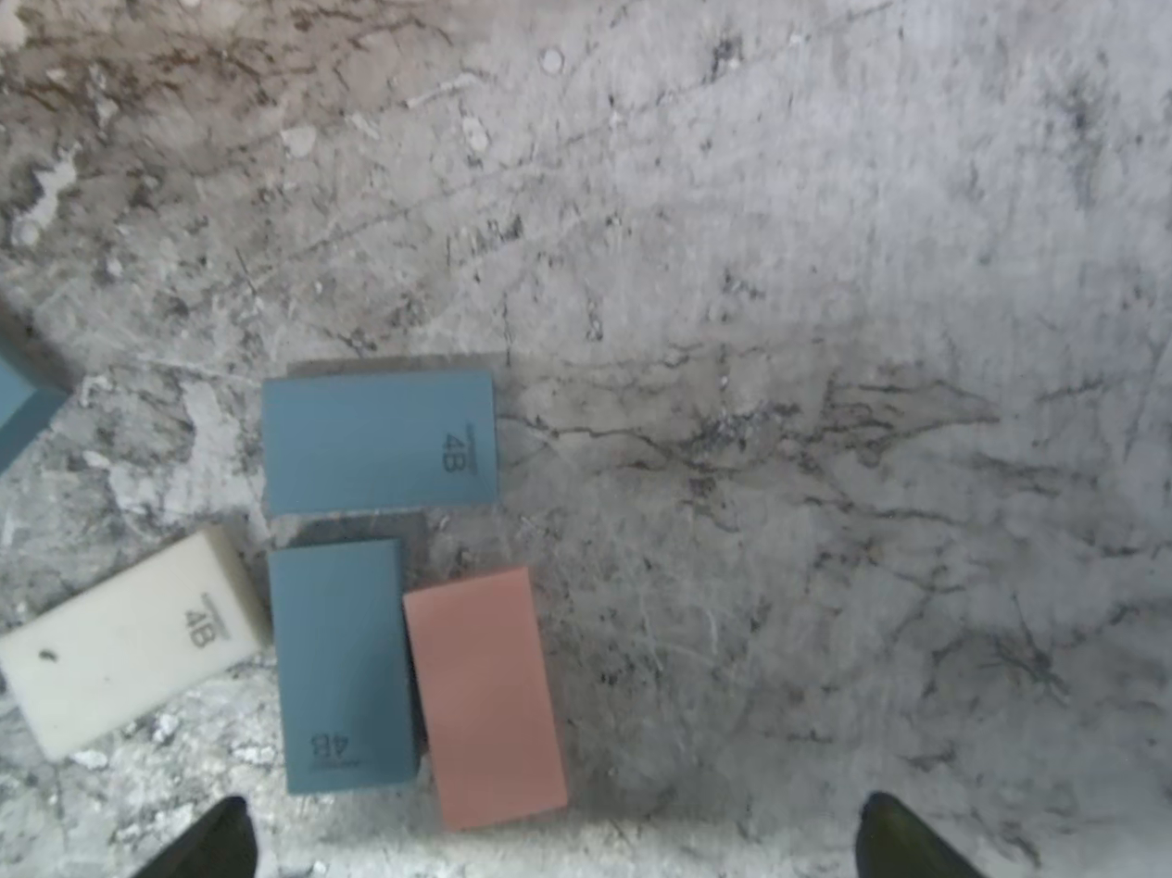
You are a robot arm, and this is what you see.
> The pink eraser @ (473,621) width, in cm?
2.4 centimeters.
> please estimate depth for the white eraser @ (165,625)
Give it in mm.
120 millimeters.
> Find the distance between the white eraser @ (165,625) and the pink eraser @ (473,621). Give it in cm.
5.9 centimeters.
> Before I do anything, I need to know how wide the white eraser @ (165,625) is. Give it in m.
0.024 meters.
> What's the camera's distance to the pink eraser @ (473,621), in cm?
12.2 centimeters.
